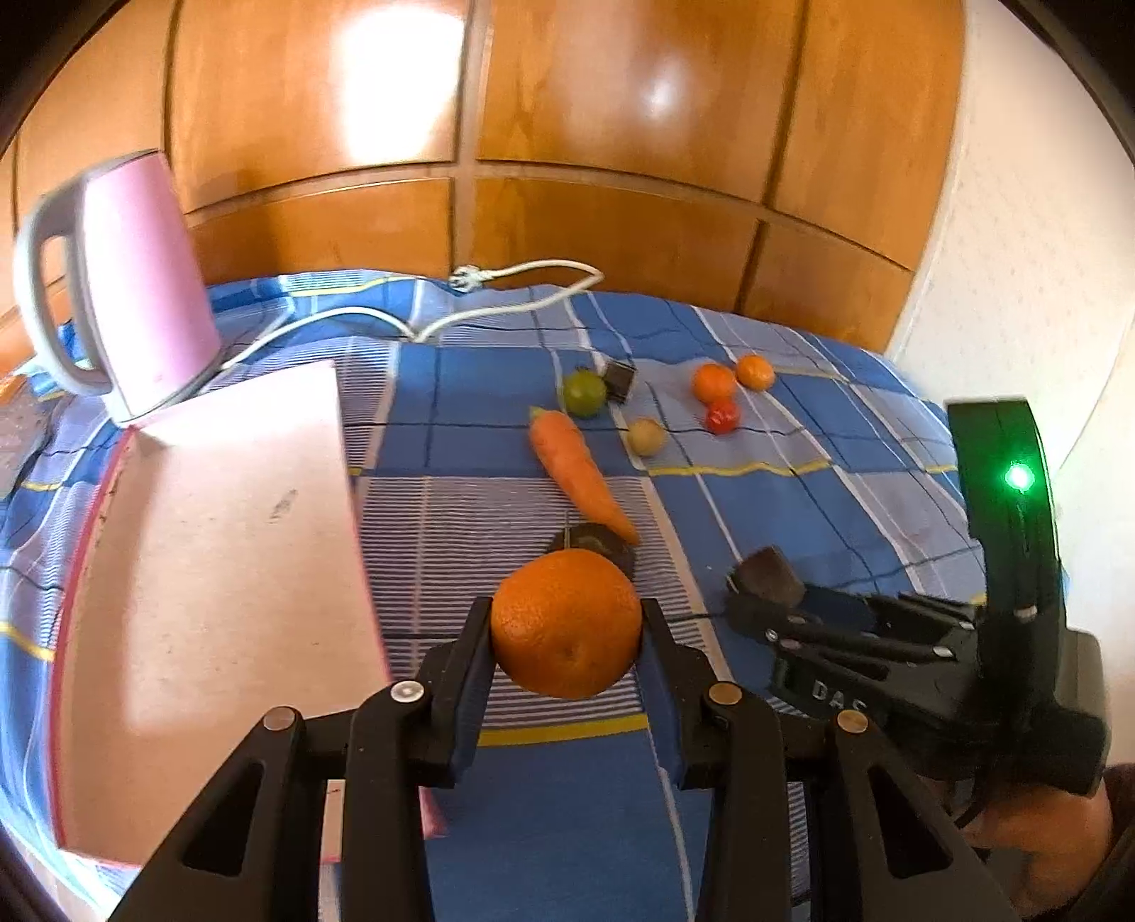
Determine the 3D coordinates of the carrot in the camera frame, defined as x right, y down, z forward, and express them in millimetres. (-3, -32, 253)
